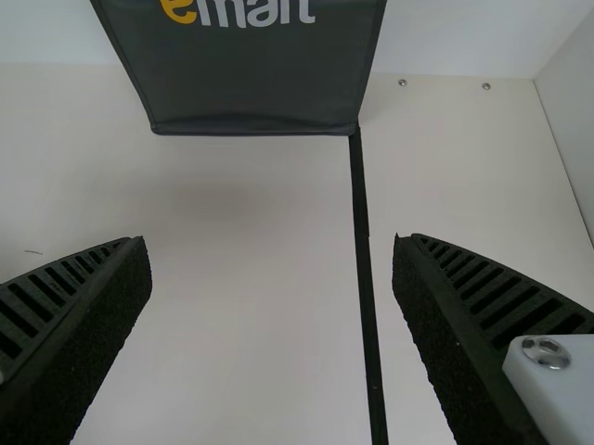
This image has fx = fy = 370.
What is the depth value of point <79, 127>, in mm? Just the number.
529

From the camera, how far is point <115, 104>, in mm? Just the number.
549

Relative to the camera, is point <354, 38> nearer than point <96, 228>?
yes

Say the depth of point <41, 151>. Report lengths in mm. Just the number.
508

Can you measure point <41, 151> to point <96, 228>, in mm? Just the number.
158

